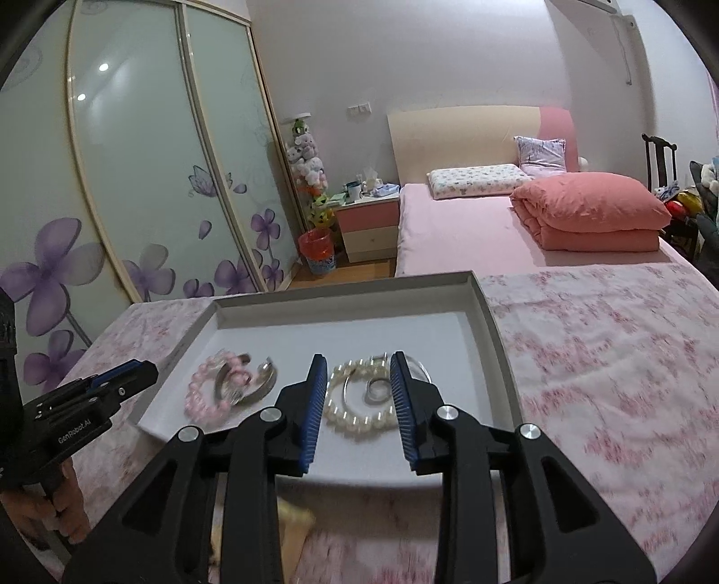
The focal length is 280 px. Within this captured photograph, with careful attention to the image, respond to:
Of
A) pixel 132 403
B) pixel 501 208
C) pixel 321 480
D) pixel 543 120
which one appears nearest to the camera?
pixel 321 480

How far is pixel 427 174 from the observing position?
1.831 m

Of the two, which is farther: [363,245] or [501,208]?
[363,245]

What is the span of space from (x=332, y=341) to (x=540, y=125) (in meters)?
2.198

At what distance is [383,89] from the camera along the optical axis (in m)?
1.631

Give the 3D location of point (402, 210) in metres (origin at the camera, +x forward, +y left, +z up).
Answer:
(1.555, -0.254, 0.476)

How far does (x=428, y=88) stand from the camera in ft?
5.133

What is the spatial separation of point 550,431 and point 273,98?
96.68 inches

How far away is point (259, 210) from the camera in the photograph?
1704 mm

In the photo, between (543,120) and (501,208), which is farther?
(543,120)

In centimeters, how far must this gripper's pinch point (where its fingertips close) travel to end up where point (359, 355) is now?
12.6

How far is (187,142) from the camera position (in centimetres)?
108.2

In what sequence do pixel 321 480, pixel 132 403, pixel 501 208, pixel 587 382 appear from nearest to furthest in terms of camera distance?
pixel 321 480 → pixel 587 382 → pixel 132 403 → pixel 501 208

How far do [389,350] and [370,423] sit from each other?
0.256 feet

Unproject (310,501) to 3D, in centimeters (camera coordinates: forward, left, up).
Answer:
(14.2, 3.2, -13.7)

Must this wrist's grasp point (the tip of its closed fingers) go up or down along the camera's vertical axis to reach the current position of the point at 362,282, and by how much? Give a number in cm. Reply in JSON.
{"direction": "up", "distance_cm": 4.6}

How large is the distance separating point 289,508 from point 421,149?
2071 mm

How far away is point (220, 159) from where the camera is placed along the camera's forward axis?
1.315m

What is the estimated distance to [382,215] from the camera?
1821 mm

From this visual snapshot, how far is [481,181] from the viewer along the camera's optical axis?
1.450m

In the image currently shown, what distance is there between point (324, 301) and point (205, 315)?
16.4 cm

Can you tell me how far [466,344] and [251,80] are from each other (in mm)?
2294

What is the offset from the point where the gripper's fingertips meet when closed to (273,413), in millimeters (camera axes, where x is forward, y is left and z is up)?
(-53, 27, -1)

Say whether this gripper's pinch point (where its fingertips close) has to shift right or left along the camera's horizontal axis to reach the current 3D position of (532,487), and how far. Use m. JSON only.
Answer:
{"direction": "right", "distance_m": 0.041}

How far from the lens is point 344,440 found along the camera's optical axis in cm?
18.0

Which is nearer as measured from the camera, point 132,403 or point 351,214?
point 132,403

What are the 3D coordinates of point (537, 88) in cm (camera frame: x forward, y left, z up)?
(133.4, -135.0, 153.8)
